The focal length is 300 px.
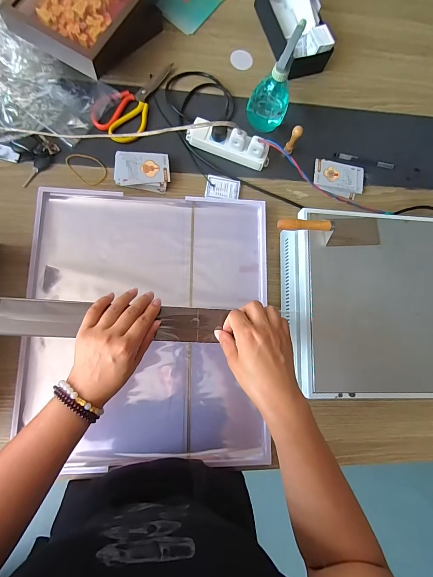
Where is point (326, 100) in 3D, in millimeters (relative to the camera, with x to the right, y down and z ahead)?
(261, -447, 708)

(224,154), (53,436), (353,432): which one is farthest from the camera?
(224,154)

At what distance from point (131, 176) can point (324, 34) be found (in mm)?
522

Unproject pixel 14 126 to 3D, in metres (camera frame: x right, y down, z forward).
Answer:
(-0.401, -0.322, 0.591)

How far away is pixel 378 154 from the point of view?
69.7 centimetres

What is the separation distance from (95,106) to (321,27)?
513 mm

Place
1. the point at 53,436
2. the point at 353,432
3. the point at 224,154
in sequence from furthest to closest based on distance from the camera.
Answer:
the point at 224,154
the point at 353,432
the point at 53,436

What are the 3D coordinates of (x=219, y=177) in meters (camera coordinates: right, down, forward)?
(0.007, -0.240, 0.646)

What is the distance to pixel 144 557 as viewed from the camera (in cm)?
23.6

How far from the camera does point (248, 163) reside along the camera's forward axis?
0.649 meters

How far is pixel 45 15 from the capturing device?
57.6 centimetres

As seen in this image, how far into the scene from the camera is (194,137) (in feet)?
2.070

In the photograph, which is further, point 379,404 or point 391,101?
point 391,101

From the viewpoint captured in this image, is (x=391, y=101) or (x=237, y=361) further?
(x=391, y=101)

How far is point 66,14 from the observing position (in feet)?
1.917

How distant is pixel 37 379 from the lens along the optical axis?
1.769 feet

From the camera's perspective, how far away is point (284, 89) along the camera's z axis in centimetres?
60.3

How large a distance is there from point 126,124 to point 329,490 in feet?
2.349

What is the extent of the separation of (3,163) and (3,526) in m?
0.616

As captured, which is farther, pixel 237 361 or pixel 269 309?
pixel 269 309

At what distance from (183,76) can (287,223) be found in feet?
1.523

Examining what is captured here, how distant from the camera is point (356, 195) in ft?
2.225

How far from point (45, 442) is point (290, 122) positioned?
2.441ft
